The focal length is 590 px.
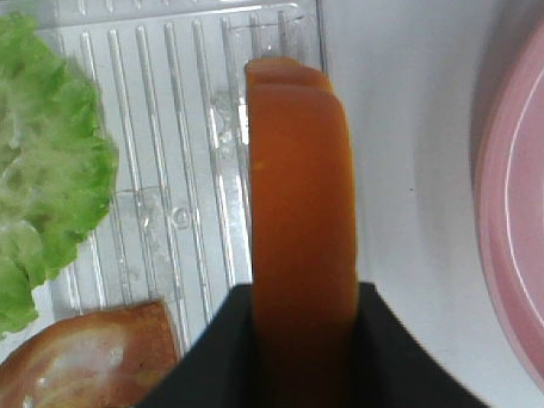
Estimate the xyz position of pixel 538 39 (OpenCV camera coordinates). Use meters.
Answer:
(0.091, -0.056, 0.196)

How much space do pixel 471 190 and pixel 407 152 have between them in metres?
0.030

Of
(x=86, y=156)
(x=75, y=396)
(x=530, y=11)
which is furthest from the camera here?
(x=75, y=396)

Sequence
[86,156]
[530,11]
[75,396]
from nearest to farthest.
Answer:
[530,11]
[86,156]
[75,396]

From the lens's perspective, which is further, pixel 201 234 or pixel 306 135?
pixel 201 234

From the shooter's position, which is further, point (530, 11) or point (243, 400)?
point (530, 11)

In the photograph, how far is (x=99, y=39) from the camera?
231mm

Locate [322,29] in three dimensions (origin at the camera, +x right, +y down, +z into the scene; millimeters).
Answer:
(19, -67, 221)

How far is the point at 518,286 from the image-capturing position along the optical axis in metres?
0.223

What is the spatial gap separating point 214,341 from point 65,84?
0.167 metres

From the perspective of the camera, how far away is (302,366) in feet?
0.322

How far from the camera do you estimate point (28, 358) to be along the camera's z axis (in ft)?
0.780

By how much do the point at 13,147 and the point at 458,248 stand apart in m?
0.175

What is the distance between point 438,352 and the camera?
0.246 meters

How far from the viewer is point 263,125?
9.9 cm

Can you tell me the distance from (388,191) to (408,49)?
0.056m

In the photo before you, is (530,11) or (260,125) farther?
(530,11)

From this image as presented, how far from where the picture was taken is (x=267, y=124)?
9.9 cm

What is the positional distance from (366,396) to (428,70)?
0.154 m

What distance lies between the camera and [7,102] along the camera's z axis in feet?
0.713

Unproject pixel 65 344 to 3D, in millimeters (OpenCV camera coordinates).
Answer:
(-85, 57, 251)

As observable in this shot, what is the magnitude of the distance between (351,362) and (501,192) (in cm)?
13.5

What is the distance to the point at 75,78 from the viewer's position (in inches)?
9.18
